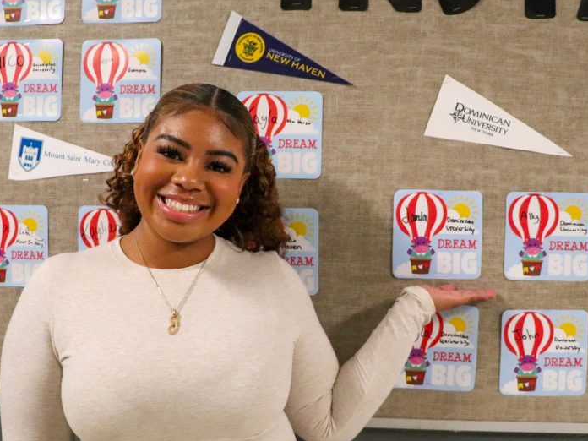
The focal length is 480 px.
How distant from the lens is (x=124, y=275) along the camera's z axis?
30.0 inches

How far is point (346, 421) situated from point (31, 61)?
97 centimetres

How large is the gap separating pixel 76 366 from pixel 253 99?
23.2 inches

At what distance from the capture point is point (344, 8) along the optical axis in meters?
0.99

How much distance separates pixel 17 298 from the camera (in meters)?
1.08

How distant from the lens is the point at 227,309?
0.74 meters

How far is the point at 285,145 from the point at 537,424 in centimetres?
78

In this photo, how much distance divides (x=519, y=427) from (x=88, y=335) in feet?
2.77

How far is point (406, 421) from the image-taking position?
3.27 ft

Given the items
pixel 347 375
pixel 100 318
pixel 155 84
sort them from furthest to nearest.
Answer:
pixel 155 84
pixel 347 375
pixel 100 318

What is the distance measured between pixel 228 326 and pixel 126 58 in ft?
2.08

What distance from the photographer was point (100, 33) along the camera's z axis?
1054 mm

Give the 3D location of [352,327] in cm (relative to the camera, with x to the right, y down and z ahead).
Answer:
(12, 22, 100)

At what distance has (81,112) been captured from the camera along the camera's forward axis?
106 cm

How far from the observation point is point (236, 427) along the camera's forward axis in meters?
0.72

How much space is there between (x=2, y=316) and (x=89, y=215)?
0.30m

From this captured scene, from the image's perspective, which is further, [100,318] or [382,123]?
[382,123]

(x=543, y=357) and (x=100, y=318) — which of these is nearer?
(x=100, y=318)

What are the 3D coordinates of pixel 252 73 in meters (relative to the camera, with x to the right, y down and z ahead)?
(-0.08, -0.30, 1.01)

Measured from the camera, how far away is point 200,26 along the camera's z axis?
40.2 inches

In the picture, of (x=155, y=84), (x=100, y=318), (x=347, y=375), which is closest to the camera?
(x=100, y=318)

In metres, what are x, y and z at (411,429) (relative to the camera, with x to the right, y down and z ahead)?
(0.25, 0.44, 1.00)
